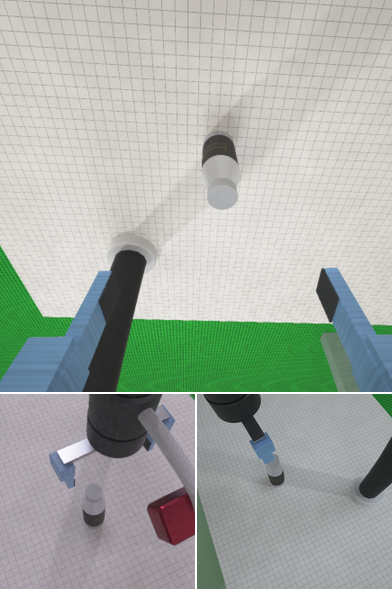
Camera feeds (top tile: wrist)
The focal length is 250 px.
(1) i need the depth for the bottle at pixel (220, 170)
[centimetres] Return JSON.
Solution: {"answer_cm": 25.6}
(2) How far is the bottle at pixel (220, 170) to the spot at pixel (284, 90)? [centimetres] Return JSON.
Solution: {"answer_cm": 13.9}
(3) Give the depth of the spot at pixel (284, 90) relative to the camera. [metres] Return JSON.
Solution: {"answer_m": 0.300}
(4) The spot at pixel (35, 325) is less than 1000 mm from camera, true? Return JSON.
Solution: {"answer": false}
